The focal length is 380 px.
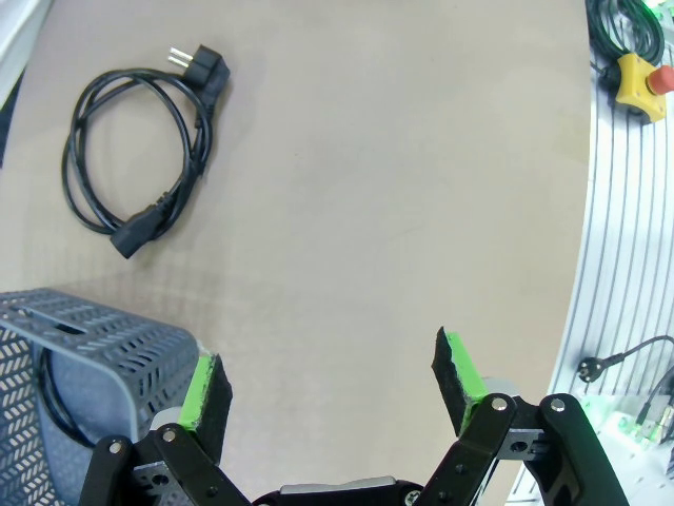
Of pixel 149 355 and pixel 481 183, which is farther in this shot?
pixel 481 183

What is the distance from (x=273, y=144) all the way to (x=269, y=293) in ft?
0.39

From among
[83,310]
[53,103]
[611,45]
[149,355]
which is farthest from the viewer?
[611,45]

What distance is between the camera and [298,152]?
11.45 inches

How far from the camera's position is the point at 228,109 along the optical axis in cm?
29.0

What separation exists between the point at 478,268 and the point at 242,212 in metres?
0.19

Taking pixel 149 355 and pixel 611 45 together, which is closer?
pixel 149 355

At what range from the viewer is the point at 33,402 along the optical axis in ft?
1.00

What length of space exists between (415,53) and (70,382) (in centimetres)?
45.2

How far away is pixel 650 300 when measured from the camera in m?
0.43

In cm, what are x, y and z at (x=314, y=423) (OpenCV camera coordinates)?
(-2.1, 14.0, 30.7)

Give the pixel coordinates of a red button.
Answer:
(662, 80)

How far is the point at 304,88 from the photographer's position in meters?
0.29

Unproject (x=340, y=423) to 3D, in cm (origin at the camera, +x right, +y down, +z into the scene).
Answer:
(0.1, 14.0, 30.6)

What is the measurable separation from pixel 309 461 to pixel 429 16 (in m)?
0.41

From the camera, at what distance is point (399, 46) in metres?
0.28

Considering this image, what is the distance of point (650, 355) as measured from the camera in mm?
435

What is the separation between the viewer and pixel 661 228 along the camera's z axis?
0.42 metres
